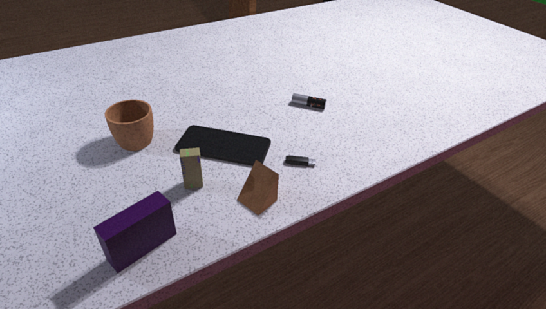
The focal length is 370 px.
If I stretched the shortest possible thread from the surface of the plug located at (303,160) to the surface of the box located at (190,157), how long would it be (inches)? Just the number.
5.5
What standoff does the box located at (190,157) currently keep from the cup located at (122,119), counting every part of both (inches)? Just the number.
4.2
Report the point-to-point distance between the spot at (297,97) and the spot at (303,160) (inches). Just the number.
7.5
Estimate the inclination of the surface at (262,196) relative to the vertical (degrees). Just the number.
37
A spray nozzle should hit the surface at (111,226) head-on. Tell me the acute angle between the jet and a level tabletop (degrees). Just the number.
90
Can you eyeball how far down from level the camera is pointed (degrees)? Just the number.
40
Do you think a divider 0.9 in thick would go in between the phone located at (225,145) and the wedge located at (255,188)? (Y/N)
Y
